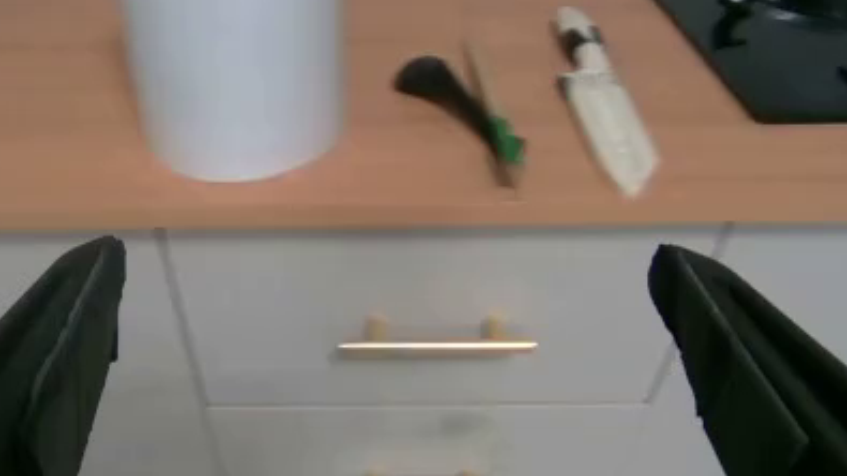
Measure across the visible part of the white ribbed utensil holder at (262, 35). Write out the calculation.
True span ~ 12.8 cm
Edges: (127, 40), (339, 33)
Span in the image = sqrt((339 - 127)**2 + (40 - 33)**2) = 212 px
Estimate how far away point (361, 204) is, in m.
0.443
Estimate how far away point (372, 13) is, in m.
0.643
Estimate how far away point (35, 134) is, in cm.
49.2
